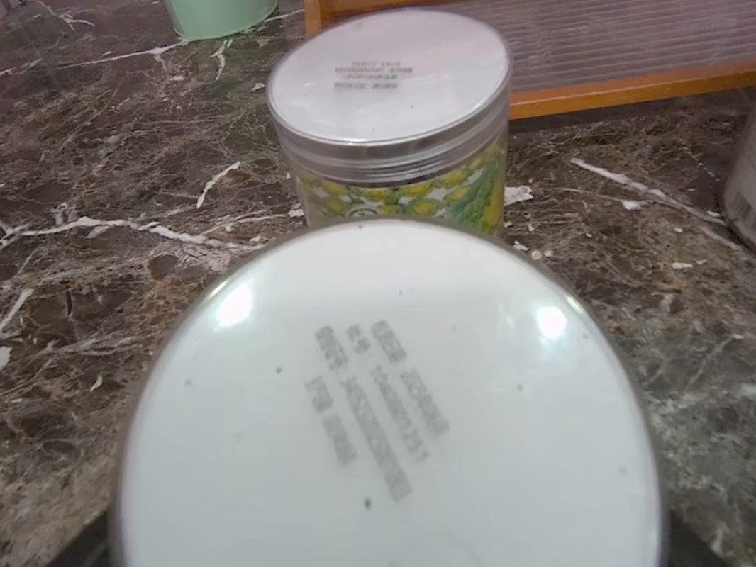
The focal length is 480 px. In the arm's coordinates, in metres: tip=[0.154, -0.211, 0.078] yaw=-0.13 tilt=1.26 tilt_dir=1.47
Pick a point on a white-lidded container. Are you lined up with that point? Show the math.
White-lidded container: at (381, 378)
Going straight down, the gripper lands at: (387, 491)
Error right in the picture ≈ 0.003 m
Error up in the picture ≈ 0.002 m
Picture right, in the arm's axes = (cos(yaw), sin(yaw)) = (cos(-0.13), sin(-0.13)) = (0.992, -0.130)
Picture up, in the arm's axes = (-sin(yaw), cos(yaw)) = (0.130, 0.992)
Move = error right × picture right + error up × picture up = 0.003 × (0.992, -0.130) + 0.002 × (0.130, 0.992) = (0.003, 0.002) m
New position = tip + move = (0.154, -0.211) + (0.003, 0.002) = (0.157, -0.209) m
Distance to move = √(0.003² + 0.002²) = 0.004 m
Lined up (within 0.02 m)? 0.004 < 0.02, so yes
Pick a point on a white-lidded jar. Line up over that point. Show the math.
White-lidded jar: at (390, 97)
Going straight down, the gripper lands at: (387, 491)
Error right in the picture ≈ 0.004 m
Error up in the picture ≈ 0.097 m
Picture right, in the arm's axes = (cos(yaw), sin(yaw)) = (cos(-0.13), sin(-0.13)) = (0.992, -0.130)
Picture up, in the arm's axes = (-sin(yaw), cos(yaw)) = (0.130, 0.992)
Move = error right × picture right + error up × picture up = 0.004 × (0.992, -0.130) + 0.097 × (0.130, 0.992) = (0.017, 0.096) m
New position = tip + move = (0.154, -0.211) + (0.017, 0.096) = (0.171, -0.115) m
Distance to move = √(0.017² + 0.096²) = 0.097 m
Lined up to begin with (within 0.02 m)? 0.097 ≥ 0.02, so no
